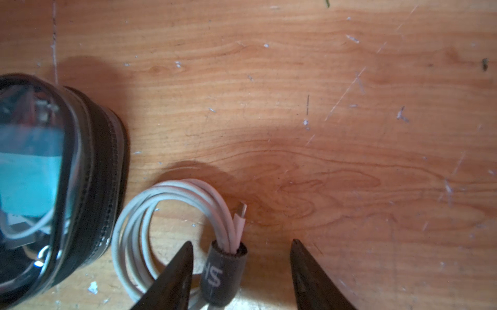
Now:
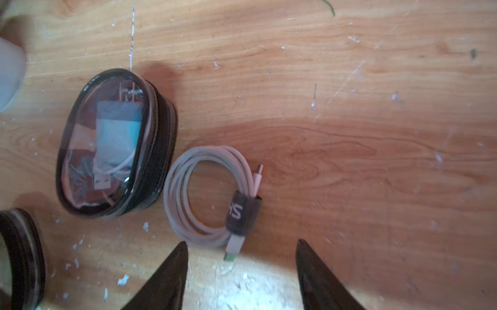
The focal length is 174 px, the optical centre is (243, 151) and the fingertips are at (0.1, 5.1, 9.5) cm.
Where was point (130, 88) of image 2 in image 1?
[47, 102]
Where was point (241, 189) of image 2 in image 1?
[220, 241]
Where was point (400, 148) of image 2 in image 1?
[407, 177]
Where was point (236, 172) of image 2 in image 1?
[211, 217]
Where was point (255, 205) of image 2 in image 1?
[238, 264]
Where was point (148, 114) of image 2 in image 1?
[74, 146]
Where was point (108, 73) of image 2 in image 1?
[4, 80]
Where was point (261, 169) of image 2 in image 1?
[244, 211]
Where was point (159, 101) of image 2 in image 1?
[95, 122]
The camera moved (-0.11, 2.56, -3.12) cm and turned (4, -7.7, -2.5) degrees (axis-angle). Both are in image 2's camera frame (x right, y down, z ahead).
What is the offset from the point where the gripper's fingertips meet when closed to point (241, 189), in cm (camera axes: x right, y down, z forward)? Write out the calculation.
In image 1: (220, 241)
Lens distortion: small
With the camera's turn undone = (220, 241) rotated by (-4, 7.7, 2.5) degrees = (239, 255)
Disparity in y = 255 − 189 = 66 px
Pixels from centre = 255 − 151 = 104 px
Depth = (focal length × move down − pixels from centre × move ahead) ÷ disparity = (174 × 2.56 − 104 × (-3.12)) ÷ 66 = (445.44 − (-324.48)) ÷ 66 = 769.92 ÷ 66 = 11.7 cm
Right of the camera ≈ -0.1 cm
Down from the camera ≈ 2.4 cm
From the fingertips = (right, down, depth) − fingertips = (-0.1, 2.4, 11.7) − (0.1, 5.1, 9.5) = (-0.2, -2.7, 2.2) cm
Would closing now pinch that exact spot? no
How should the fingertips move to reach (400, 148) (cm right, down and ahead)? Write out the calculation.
In image 1: (407, 177)
Lens distortion: small
With the camera's turn undone = (407, 177) rotated by (-4, 7.7, 2.5) degrees = (459, 204)
Disparity in x = 459 − 400 = 59 px
Pixels from centre = 459 − 243 = 216 px
Depth = (focal length × move right − pixels from centre × move ahead) ÷ disparity = (174 × (-0.11) − 216 × (-3.12)) ÷ 59 = (-19.14 − (-673.92)) ÷ 59 = 654.78 ÷ 59 = 11.1 cm
Right of the camera = (x − centre x) × depth ÷ focal length = (400 − 243) × 11.1 ÷ 174 = 10.0 cm
Down from the camera = (y − centre y) × depth ÷ focal length = (148 − 151) × 11.1 ÷ 174 = -0.2 cm
From the fingertips = (right, down, depth) − fingertips = (10.0, -0.2, 11.1) − (0.1, 5.1, 9.5) = (9.9, -5.3, 1.6) cm
Would closing now pinch that exact spot? no
